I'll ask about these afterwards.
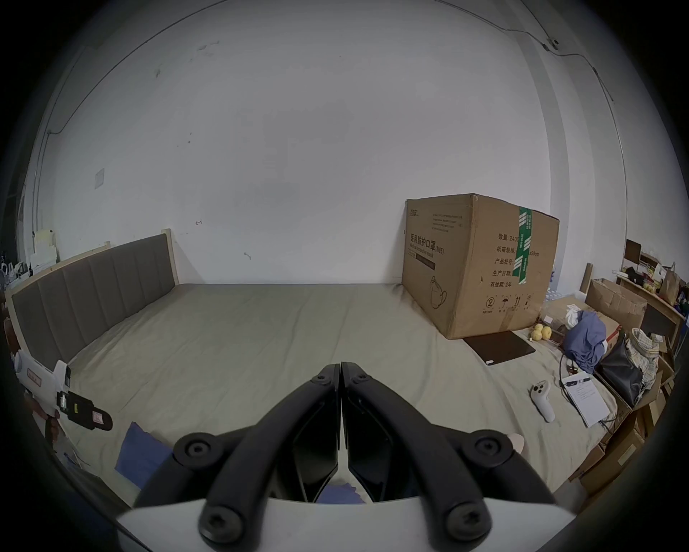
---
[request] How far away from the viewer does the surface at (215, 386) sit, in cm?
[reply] 40.8
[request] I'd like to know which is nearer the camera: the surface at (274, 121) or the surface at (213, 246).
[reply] surface at (274, 121)
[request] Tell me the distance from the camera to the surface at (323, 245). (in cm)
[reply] 113.2
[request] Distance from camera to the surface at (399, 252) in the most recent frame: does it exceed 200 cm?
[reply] no
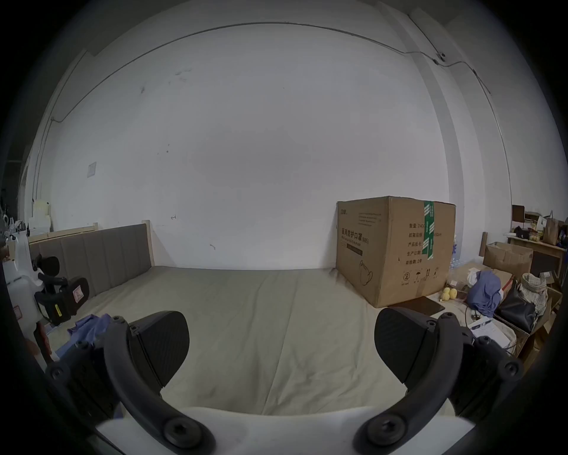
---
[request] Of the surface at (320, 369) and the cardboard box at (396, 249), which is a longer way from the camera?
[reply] cardboard box at (396, 249)
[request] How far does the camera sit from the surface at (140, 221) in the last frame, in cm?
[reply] 111.0
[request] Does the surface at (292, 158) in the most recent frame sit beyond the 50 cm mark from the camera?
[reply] yes
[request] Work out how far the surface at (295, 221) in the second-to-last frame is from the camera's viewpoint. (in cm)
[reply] 107.9
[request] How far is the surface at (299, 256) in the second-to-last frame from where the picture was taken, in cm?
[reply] 114.1
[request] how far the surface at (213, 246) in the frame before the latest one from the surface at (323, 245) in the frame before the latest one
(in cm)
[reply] 69.1
